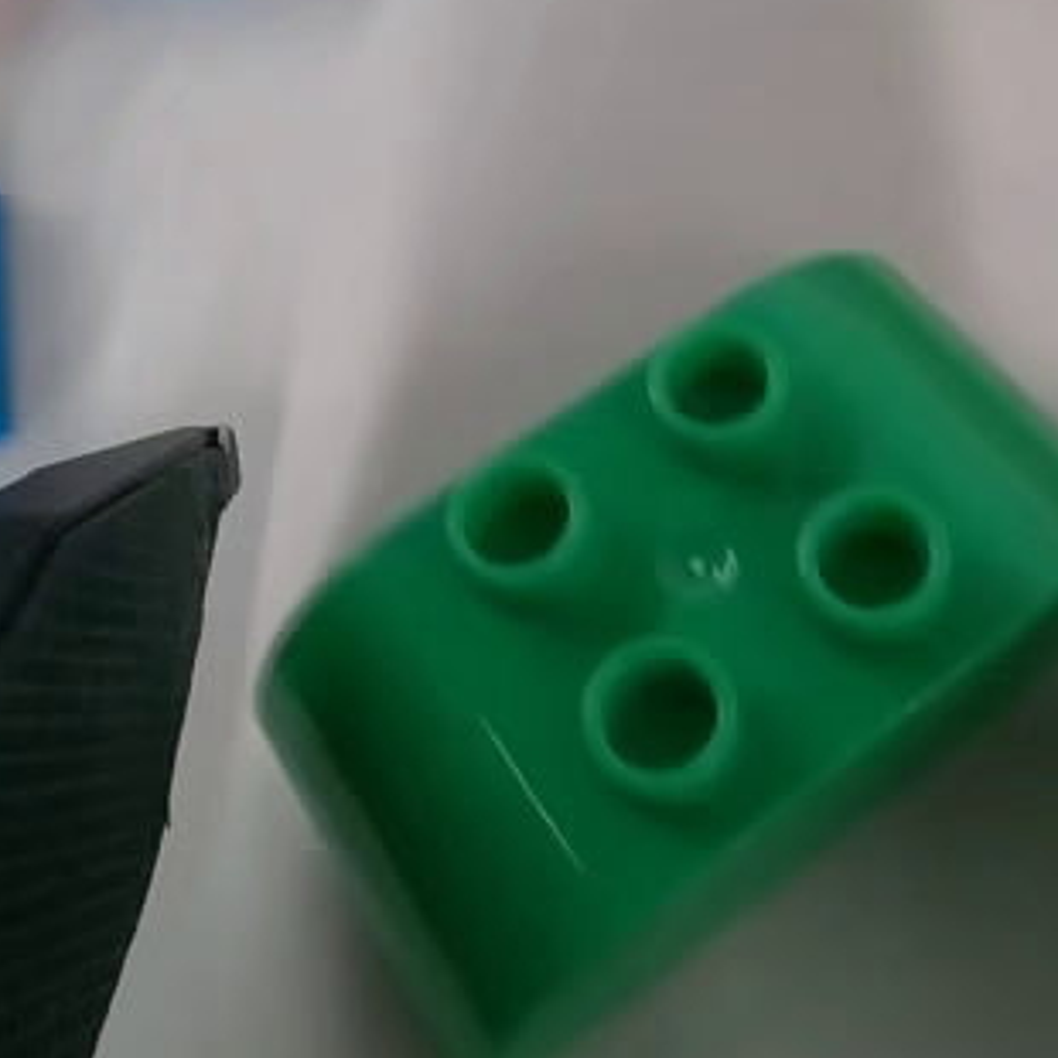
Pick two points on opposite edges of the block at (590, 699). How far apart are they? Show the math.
True size ≈ 5.5 cm
Edges: (357, 880), (1003, 382)
Apparent size = √((1003 − 357)² + (880 − 382)²) = 816 px
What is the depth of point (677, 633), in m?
0.083
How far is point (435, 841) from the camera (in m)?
0.082
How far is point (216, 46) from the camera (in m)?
0.152
